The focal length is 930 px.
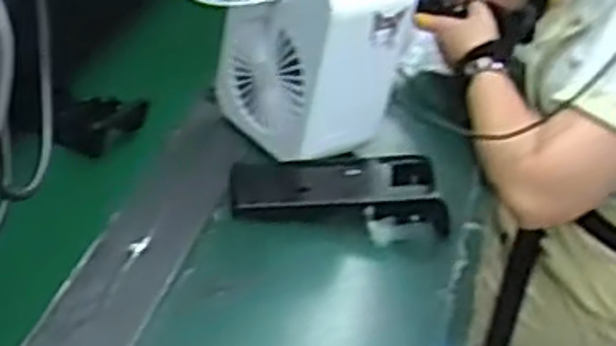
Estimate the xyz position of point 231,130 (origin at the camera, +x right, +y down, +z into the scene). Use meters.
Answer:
(-0.088, -0.048, 1.072)

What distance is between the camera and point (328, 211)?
978 millimetres

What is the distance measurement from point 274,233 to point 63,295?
0.794 feet

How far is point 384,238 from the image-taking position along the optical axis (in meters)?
0.970

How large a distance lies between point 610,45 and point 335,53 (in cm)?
32.3

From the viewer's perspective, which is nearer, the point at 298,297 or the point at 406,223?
the point at 298,297

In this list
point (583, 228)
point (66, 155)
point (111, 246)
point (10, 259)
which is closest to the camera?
point (111, 246)

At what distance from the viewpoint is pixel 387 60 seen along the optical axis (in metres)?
1.034

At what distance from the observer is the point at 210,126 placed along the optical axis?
1.076m

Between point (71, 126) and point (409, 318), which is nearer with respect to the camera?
point (409, 318)

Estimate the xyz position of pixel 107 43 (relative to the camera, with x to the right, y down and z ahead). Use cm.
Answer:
(-22.8, -14.9, 106.2)

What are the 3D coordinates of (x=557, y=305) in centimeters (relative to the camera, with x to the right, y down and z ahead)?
(33.6, 18.4, 135.1)

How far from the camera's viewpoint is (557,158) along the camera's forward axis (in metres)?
1.071

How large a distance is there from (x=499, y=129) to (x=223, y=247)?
0.395 meters

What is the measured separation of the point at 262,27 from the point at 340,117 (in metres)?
0.128

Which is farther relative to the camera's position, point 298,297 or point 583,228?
point 583,228

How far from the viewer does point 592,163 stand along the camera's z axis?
3.474ft

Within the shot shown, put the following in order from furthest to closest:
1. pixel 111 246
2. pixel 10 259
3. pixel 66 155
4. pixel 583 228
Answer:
1. pixel 583 228
2. pixel 66 155
3. pixel 10 259
4. pixel 111 246

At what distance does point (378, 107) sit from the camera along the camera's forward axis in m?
1.071

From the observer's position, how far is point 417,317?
0.885m

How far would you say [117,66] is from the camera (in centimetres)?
106.6

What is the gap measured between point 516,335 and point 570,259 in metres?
0.152

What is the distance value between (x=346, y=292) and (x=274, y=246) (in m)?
0.087
